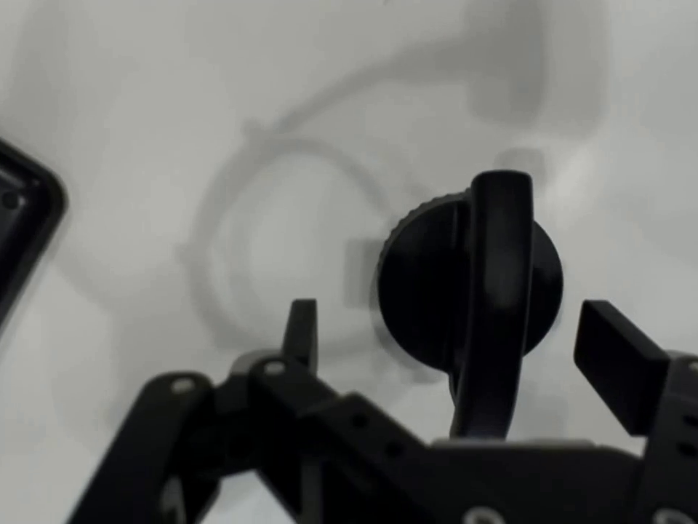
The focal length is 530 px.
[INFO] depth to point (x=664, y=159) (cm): 20.8
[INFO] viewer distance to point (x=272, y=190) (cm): 21.4
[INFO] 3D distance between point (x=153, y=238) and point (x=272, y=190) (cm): 5.4
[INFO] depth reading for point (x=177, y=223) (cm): 21.8
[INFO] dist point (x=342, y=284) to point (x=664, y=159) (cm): 13.6
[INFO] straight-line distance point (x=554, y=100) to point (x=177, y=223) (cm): 15.6
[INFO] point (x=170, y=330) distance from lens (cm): 23.0
